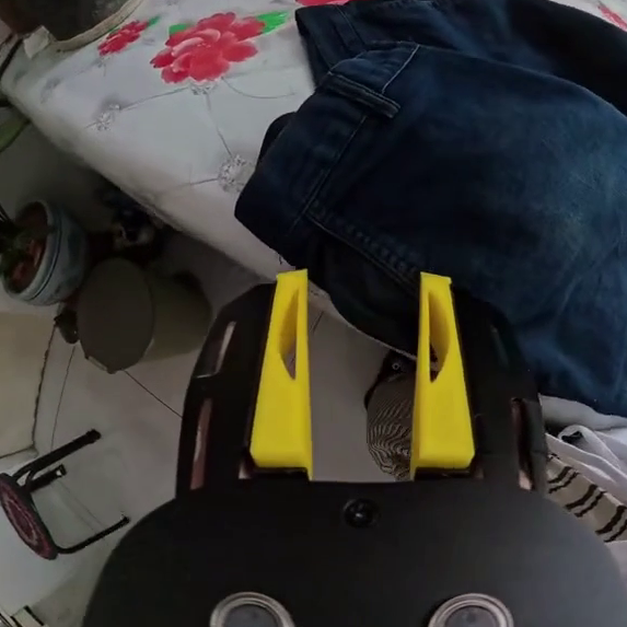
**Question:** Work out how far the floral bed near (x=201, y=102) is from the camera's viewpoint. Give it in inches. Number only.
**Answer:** 10.2

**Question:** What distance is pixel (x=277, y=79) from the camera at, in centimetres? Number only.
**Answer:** 25.5

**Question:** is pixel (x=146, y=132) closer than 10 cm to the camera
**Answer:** no

